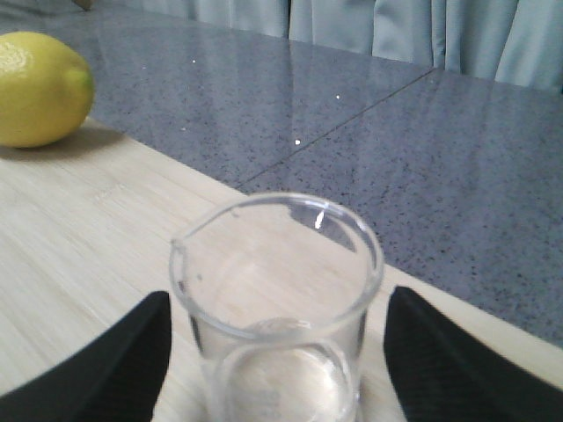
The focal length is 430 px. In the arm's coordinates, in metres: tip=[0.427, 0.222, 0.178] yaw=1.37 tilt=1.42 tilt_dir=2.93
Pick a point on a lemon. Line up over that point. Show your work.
Lemon: pixel (46, 78)
Spot straight below the gripper: (287, 356)
Offset right in the picture ~ -0.123 m
Offset up in the picture ~ 0.149 m
Picture right, in the arm's axes = (cos(yaw), sin(yaw)) = (cos(1.37), sin(1.37)) = (0.199, 0.980)
Picture up, in the arm's axes = (-sin(yaw), cos(yaw)) = (-0.980, 0.199)
Move = offset right * picture right + offset up * picture up = -0.123 * (0.199, 0.980) + 0.149 * (-0.980, 0.199) = (-0.170, -0.091) m
Goal = tip + move = (0.427, 0.222) + (-0.170, -0.091) = (0.257, 0.131) m
Length of the move = sqrt((-0.170)**2 + (-0.091)**2) = 0.193 m
Lined up before moving (within 0.02 m)? 0.193 >= 0.02, so no
